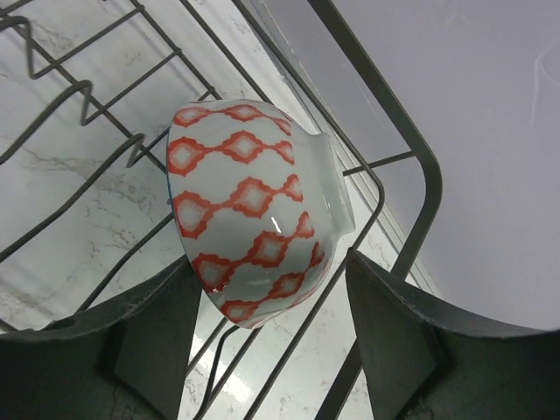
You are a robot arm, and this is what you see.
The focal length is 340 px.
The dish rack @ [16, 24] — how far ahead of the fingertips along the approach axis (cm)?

~12.1 centimeters

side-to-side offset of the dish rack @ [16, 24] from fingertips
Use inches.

left 5.6 inches

